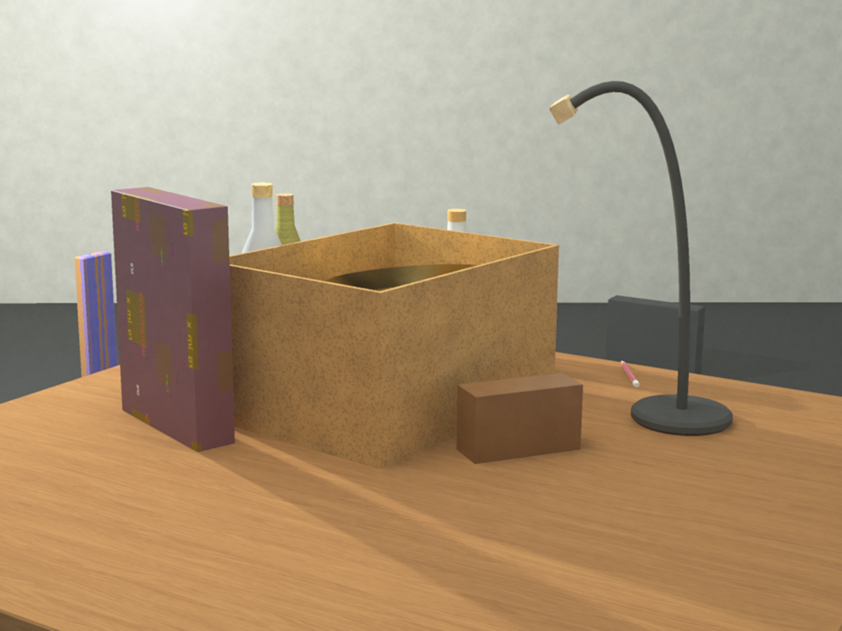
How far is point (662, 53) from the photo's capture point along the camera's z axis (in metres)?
4.945

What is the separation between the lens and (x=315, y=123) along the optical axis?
16.268 ft

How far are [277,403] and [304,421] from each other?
4.8 centimetres

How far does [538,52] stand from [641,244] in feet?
2.945

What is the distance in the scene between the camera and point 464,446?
1543 millimetres

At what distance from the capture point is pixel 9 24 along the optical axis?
482.3 centimetres

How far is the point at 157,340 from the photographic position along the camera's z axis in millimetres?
1596

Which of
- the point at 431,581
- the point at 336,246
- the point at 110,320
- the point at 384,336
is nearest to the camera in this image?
the point at 431,581

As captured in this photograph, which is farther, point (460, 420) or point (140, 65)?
point (140, 65)

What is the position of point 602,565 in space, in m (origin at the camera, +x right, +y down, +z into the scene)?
(0.183, 0.252, 1.244)

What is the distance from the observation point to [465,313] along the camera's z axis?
1.596 metres

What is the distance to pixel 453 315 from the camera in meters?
1.575

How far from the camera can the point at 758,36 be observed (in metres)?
4.943

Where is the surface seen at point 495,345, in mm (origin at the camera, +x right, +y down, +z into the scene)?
(101, 41, 1665)

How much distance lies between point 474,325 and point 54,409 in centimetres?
59.9

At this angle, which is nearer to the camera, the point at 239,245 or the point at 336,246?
the point at 336,246

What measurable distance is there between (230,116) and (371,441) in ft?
11.925

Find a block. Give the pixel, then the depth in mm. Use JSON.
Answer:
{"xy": [518, 417], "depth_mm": 1529}

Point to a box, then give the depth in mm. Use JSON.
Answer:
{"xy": [175, 314], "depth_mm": 1546}
